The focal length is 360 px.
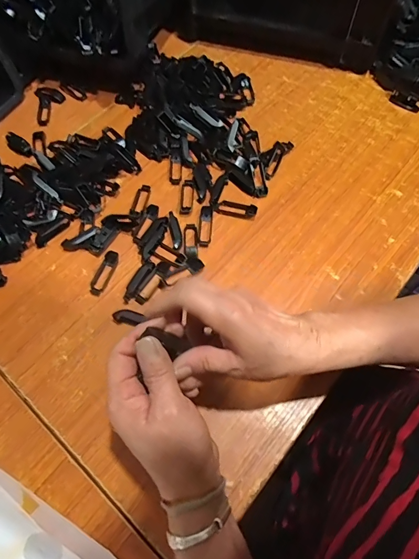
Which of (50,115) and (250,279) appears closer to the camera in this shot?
(250,279)

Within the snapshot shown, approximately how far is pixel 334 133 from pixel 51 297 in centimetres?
45.3

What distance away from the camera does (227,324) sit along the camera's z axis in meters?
0.284

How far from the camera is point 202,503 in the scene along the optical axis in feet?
0.820

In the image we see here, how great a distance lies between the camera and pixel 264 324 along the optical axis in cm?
29.0

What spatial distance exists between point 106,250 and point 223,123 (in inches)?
10.02

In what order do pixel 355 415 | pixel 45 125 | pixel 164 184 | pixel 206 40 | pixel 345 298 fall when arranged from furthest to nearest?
pixel 206 40, pixel 45 125, pixel 164 184, pixel 345 298, pixel 355 415

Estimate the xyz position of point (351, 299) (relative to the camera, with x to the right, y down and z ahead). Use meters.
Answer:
(0.165, 0.023, 0.420)

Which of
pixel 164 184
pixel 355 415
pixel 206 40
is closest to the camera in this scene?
pixel 355 415

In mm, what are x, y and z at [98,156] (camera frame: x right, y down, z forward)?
(-153, -170, 497)

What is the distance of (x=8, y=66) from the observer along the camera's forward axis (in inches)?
21.04

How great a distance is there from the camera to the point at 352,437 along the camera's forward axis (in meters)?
0.342

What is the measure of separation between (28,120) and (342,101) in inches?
19.20

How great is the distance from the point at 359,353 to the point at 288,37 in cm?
52.4

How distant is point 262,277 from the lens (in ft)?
1.431

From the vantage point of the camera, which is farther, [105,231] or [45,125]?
[45,125]

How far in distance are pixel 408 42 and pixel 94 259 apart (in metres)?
0.570

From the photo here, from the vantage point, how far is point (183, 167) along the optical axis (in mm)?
516

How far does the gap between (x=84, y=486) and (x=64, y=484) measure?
0.064ft

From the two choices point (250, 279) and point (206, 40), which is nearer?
point (250, 279)

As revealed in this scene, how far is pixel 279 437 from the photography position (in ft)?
1.174

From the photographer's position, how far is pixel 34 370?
15.57 inches

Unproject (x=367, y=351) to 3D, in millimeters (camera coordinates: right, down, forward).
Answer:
(131, 60, 300)
